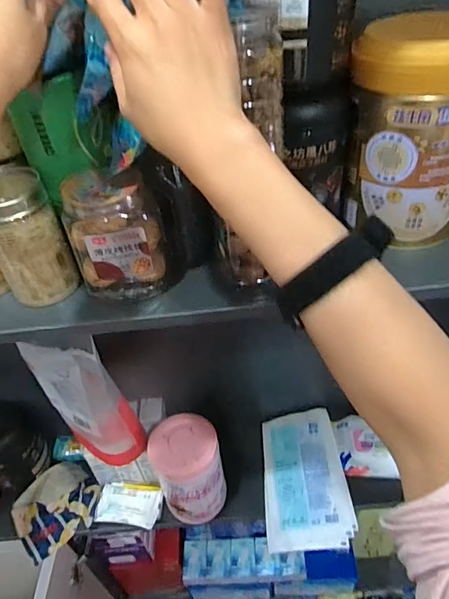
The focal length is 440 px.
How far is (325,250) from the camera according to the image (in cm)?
25.9

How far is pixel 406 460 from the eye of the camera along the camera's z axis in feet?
0.857

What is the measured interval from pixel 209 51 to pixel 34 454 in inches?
28.39

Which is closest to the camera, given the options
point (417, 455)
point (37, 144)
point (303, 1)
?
point (417, 455)

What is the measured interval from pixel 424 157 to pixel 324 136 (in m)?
0.093

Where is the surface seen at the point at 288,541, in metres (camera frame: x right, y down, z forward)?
(0.099, 0.376, 0.701)

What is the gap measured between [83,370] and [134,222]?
23.6 centimetres

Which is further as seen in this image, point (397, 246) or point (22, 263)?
point (397, 246)

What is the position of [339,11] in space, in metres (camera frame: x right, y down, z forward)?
(0.091, -0.229, 0.348)

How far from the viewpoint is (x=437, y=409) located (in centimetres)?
23.7

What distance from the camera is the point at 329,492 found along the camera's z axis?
0.727 meters

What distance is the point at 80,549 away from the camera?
0.808m

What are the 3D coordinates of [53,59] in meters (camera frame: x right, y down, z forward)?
(-0.134, -0.188, 0.343)

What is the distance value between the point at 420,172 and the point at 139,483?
25.70 inches

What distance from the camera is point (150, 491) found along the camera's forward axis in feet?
2.514

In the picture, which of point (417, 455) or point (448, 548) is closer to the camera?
point (448, 548)

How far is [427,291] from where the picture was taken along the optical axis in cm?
43.5

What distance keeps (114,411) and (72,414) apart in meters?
0.073

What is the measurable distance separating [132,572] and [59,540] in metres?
0.639

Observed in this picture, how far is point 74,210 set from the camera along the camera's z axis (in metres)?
0.388

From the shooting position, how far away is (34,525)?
2.466 ft

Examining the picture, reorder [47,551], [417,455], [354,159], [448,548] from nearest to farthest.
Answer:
1. [448,548]
2. [417,455]
3. [354,159]
4. [47,551]

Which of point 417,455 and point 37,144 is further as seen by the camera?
point 37,144
